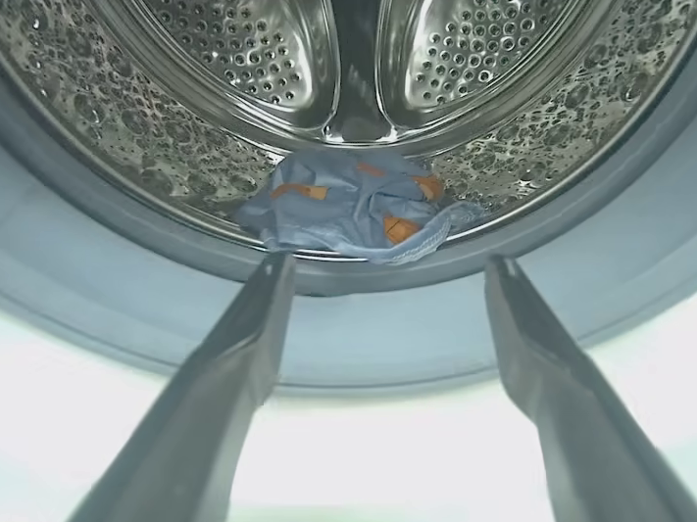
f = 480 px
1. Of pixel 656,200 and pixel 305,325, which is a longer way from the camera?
Pixel 305,325.
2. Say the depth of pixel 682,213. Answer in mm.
170 millimeters.
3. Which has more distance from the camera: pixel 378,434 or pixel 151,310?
Pixel 378,434.
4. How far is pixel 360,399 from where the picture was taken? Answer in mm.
264 millimeters.
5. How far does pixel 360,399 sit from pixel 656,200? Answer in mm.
172 millimeters.
